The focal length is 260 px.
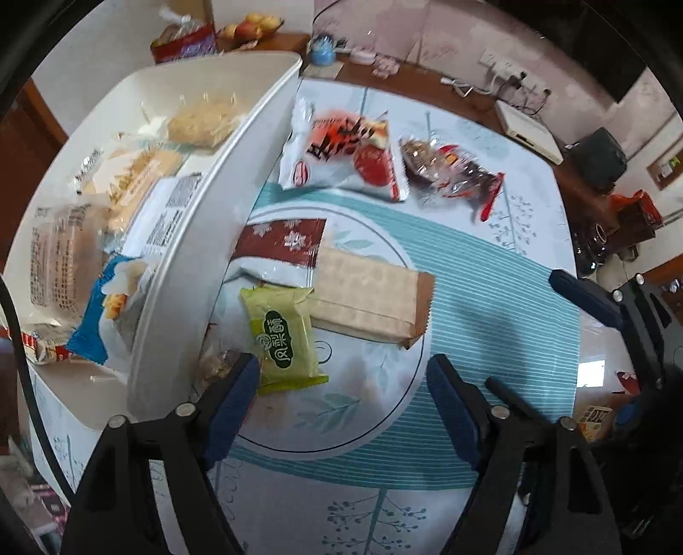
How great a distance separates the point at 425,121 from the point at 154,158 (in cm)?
31.4

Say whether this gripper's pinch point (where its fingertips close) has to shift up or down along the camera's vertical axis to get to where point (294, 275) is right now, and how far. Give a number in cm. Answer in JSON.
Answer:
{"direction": "up", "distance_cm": 4.5}

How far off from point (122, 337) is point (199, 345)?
73 mm

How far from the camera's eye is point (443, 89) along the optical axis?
0.779 metres

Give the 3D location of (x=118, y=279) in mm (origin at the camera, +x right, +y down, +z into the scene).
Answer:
(-123, -6, 107)

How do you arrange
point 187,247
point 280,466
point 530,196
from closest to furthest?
point 187,247 < point 280,466 < point 530,196

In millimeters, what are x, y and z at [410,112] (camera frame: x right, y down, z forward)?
(91, -227, 272)

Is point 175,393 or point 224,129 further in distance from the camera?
point 224,129

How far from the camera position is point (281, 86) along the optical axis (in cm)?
14.8

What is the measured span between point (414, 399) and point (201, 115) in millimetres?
331

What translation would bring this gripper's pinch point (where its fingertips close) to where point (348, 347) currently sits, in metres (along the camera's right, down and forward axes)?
(0.006, 0.007, 0.058)

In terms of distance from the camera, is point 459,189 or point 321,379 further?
point 459,189

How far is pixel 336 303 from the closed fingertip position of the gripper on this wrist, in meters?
0.057

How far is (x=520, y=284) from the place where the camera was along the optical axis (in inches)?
8.56

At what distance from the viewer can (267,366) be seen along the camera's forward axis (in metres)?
0.164

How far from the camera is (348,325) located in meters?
0.180

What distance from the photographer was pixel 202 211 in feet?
0.402

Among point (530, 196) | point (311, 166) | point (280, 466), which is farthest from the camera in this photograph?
point (530, 196)

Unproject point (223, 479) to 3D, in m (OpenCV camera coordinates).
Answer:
(-0.091, 0.147, 0.150)

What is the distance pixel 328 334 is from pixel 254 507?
158 mm

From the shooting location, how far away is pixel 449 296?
20.7cm

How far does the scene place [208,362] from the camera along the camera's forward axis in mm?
153

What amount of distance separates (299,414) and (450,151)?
29.3 centimetres

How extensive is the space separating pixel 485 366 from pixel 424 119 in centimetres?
29.2

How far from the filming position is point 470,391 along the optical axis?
83 millimetres

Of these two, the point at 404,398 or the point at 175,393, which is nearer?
the point at 175,393

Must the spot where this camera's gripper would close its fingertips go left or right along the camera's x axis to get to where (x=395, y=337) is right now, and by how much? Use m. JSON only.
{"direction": "right", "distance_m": 0.039}
